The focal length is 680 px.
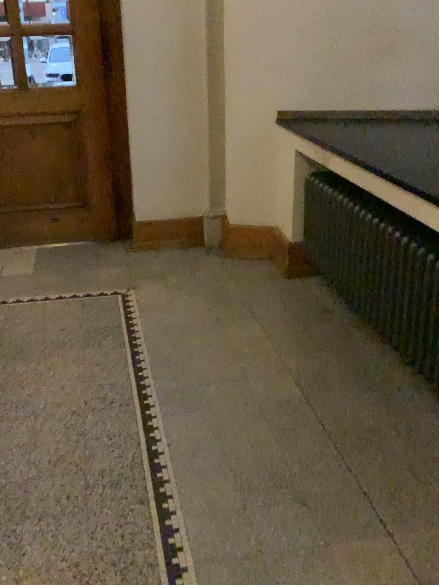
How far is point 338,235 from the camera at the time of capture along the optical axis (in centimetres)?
343

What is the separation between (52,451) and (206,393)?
0.69 m

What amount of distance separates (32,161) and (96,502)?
9.71 feet

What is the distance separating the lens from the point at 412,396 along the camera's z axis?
2816mm

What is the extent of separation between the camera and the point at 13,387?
292 cm

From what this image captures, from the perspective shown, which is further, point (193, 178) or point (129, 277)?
point (193, 178)

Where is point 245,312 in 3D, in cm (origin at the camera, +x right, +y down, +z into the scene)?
(14, 11, 364)

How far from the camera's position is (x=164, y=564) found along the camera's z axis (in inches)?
78.1

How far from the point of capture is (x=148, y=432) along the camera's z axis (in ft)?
8.55

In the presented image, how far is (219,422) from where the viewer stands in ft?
8.72

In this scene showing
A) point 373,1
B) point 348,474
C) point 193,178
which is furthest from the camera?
point 193,178

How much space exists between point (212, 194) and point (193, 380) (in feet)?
6.21

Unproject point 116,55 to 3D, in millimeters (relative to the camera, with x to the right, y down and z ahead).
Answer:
(-686, -1574, 4490)

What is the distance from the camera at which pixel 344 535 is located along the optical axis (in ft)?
6.84

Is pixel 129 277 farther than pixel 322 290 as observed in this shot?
Yes

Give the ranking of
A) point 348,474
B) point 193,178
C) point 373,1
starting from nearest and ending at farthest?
1. point 348,474
2. point 373,1
3. point 193,178

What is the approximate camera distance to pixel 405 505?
220 centimetres

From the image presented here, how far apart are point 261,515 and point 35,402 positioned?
1118 millimetres

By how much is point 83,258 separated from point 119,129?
93 centimetres

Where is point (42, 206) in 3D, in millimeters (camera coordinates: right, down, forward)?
(-1236, -597, 4714)

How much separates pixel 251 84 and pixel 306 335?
5.48 ft

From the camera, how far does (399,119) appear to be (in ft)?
13.1
